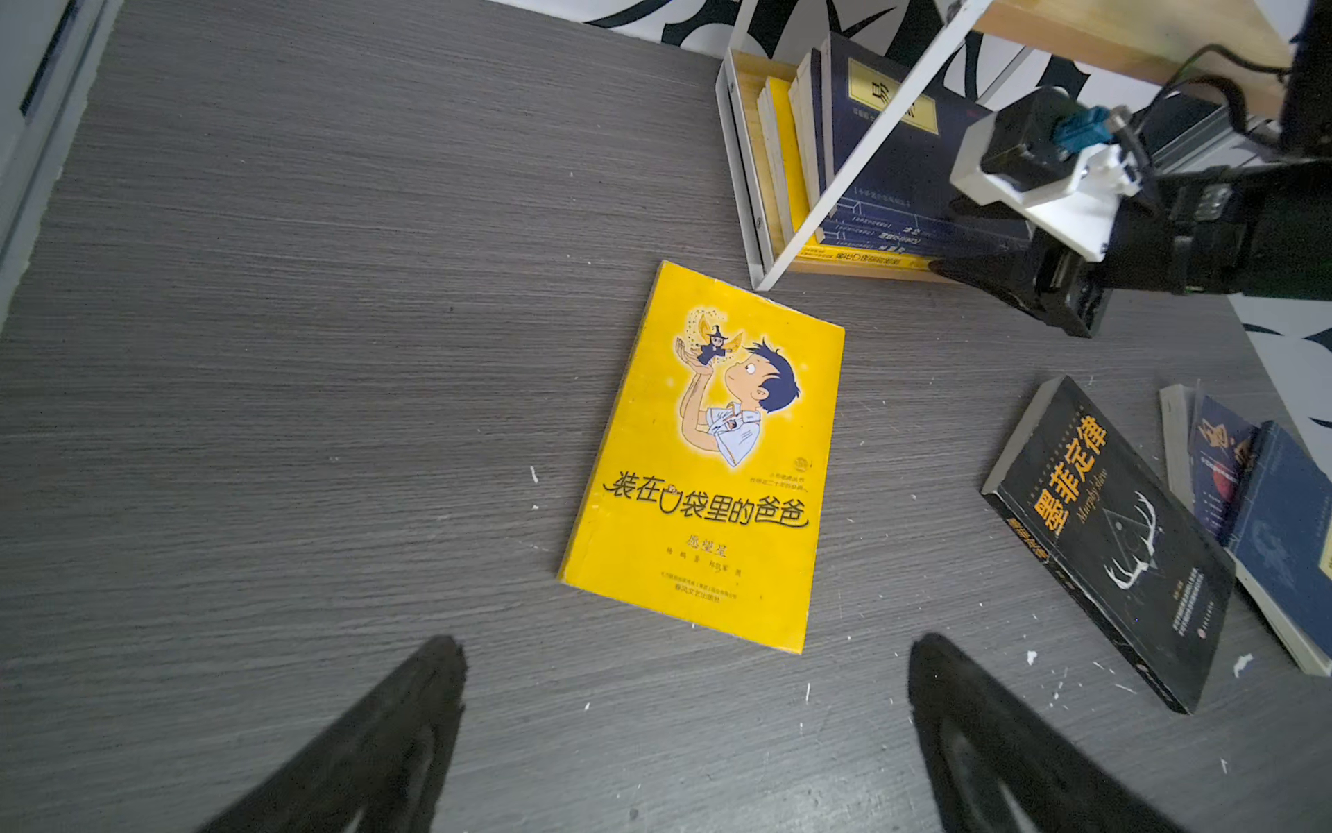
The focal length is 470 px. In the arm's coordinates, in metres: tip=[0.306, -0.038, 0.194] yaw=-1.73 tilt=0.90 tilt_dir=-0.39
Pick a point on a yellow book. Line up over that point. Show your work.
Yellow book: at (696, 530)
Going straight down, the gripper lands at: (586, 633)
Offset right in the picture ≈ 0.060 m
Offset up in the picture ≈ 0.051 m
Picture right, in the arm's axes = (cos(yaw), sin(yaw)) = (cos(-1.73), sin(-1.73)) = (-0.159, -0.987)
Picture up, in the arm's axes = (-sin(yaw), cos(yaw)) = (0.987, -0.159)
Move = offset right · picture right + offset up · picture up = 0.060 · (-0.159, -0.987) + 0.051 · (0.987, -0.159) = (0.041, -0.067) m
Goal = tip + move = (0.306, -0.038) + (0.041, -0.067) = (0.347, -0.105) m
Distance to move = √(0.041² + (-0.067)²) = 0.079 m
Already lined up (within 0.02 m)? 0.079 ≥ 0.02, so no
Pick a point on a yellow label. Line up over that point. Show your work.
Yellow label: at (871, 88)
Going straight down, the gripper lands at: (586, 633)
Offset right in the picture ≈ 0.176 m
Offset up in the picture ≈ 0.344 m
Picture right, in the arm's axes = (cos(yaw), sin(yaw)) = (cos(-1.73), sin(-1.73)) = (-0.159, -0.987)
Picture up, in the arm's axes = (-sin(yaw), cos(yaw)) = (0.987, -0.159)
Move = offset right · picture right + offset up · picture up = 0.176 · (-0.159, -0.987) + 0.344 · (0.987, -0.159) = (0.312, -0.228) m
Goal = tip + move = (0.306, -0.038) + (0.312, -0.228) = (0.618, -0.266) m
Distance to move = √(0.312² + (-0.228)²) = 0.386 m
Already lined up (within 0.02 m)? 0.386 ≥ 0.02, so no
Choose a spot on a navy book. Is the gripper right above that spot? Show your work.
Navy book: at (904, 192)
Going straight down, the gripper lands at: (586, 633)
Offset right in the picture ≈ 0.205 m
Offset up in the picture ≈ 0.275 m
Picture right, in the arm's axes = (cos(yaw), sin(yaw)) = (cos(-1.73), sin(-1.73)) = (-0.159, -0.987)
Picture up, in the arm's axes = (-sin(yaw), cos(yaw)) = (0.987, -0.159)
Move = offset right · picture right + offset up · picture up = 0.205 · (-0.159, -0.987) + 0.275 · (0.987, -0.159) = (0.239, -0.246) m
Goal = tip + move = (0.306, -0.038) + (0.239, -0.246) = (0.545, -0.284) m
Distance to move = √(0.239² + (-0.246)²) = 0.343 m
Lined up (within 0.02 m)? 0.343 ≥ 0.02, so no
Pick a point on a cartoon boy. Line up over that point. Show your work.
Cartoon boy: at (760, 380)
Going straight down, the gripper lands at: (586, 633)
Offset right in the picture ≈ 0.107 m
Offset up in the picture ≈ 0.148 m
Picture right, in the arm's axes = (cos(yaw), sin(yaw)) = (cos(-1.73), sin(-1.73)) = (-0.159, -0.987)
Picture up, in the arm's axes = (-sin(yaw), cos(yaw)) = (0.987, -0.159)
Move = offset right · picture right + offset up · picture up = 0.107 · (-0.159, -0.987) + 0.148 · (0.987, -0.159) = (0.129, -0.129) m
Goal = tip + move = (0.306, -0.038) + (0.129, -0.129) = (0.435, -0.167) m
Distance to move = √(0.129² + (-0.129)²) = 0.182 m
Already lined up (within 0.02 m)? 0.182 ≥ 0.02, so no
